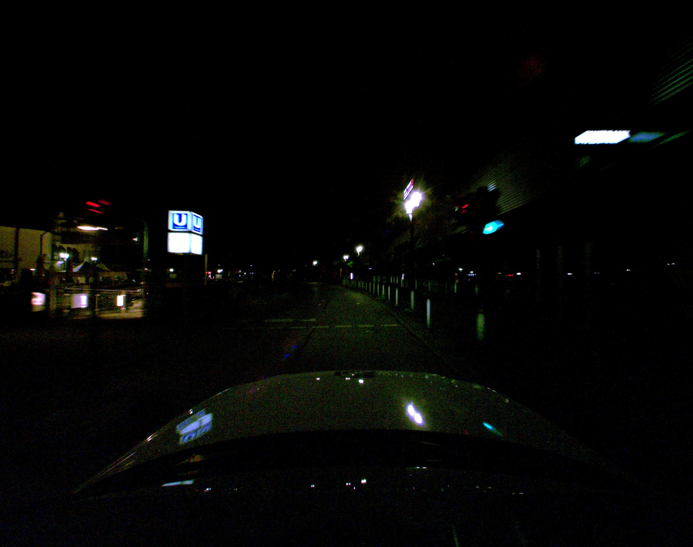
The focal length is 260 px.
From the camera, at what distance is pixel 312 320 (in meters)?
8.99

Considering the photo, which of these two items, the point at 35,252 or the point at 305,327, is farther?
the point at 35,252

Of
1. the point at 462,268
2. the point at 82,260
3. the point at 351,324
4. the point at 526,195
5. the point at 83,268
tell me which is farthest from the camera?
the point at 82,260

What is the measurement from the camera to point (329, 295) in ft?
68.5

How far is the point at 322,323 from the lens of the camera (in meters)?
8.42

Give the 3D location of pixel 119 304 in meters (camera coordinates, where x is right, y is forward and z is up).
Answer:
(-11.63, 13.01, -1.60)

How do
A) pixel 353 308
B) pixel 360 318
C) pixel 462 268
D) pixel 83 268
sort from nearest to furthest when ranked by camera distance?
1. pixel 360 318
2. pixel 353 308
3. pixel 462 268
4. pixel 83 268

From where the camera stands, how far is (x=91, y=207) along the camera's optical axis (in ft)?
15.4

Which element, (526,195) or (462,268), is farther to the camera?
(462,268)

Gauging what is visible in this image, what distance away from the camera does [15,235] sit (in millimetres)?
27811

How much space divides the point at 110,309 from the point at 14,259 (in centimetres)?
2867

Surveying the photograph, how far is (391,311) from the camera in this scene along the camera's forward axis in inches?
405

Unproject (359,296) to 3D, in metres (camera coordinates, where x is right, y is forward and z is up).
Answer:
(0.61, 19.21, -1.79)

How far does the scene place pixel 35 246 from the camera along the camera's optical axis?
29068 mm

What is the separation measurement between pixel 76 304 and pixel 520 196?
15289 mm

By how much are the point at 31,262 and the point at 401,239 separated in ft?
133

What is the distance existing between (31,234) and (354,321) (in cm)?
4131

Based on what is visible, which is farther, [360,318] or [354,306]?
[354,306]

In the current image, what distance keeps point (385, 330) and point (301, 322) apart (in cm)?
314

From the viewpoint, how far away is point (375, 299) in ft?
50.6

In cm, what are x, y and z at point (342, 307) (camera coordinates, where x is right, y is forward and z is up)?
(-41, 1235, -169)

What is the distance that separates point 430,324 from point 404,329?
2.84ft

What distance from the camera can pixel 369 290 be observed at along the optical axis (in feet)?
78.7
